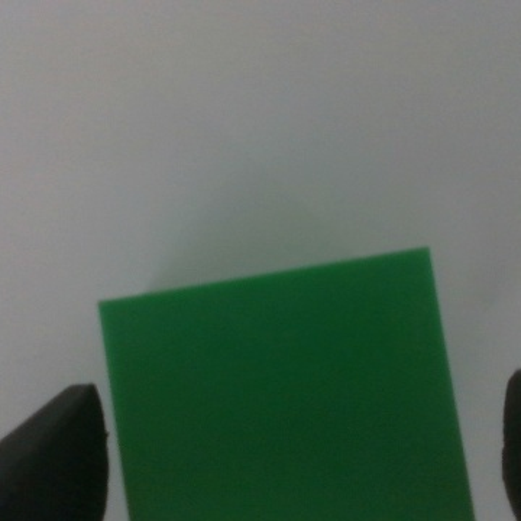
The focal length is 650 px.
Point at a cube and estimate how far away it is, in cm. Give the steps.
Location: (282, 391)
Edges: (118, 435), (451, 383)
Size in the image = √((451 - 118)² + (435 - 383)²) = 337 px
Actual size ≈ 5.6 cm
Distance from the camera = focal length × actual size / size in the image = 650 × 5.6 / 337 = 10.8 cm
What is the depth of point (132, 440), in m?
0.10
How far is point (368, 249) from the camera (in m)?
0.16
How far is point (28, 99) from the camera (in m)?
0.15
